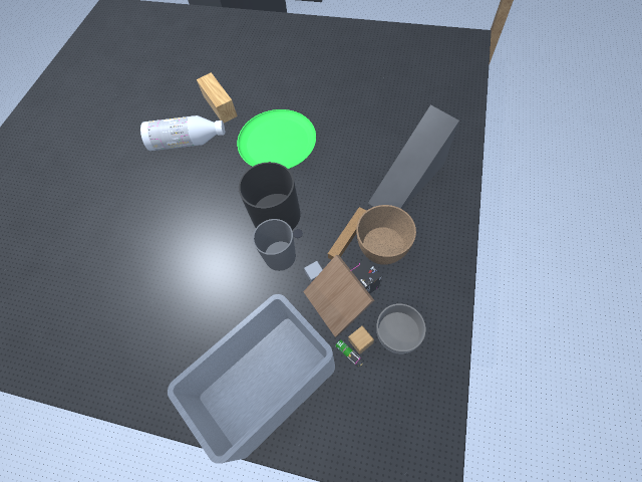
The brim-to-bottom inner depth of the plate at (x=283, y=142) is 1.0 cm.
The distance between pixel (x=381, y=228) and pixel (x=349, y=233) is 6.6 cm.
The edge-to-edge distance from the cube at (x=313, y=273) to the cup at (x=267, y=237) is 2.9 cm.
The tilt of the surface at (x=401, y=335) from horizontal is 0 degrees.
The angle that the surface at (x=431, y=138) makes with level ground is 36 degrees.
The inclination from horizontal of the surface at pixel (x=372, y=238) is 1 degree.
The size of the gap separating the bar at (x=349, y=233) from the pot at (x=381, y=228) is 1.0 cm.
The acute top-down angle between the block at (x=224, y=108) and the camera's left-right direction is 57 degrees.
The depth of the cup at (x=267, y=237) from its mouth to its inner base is 7.3 cm.
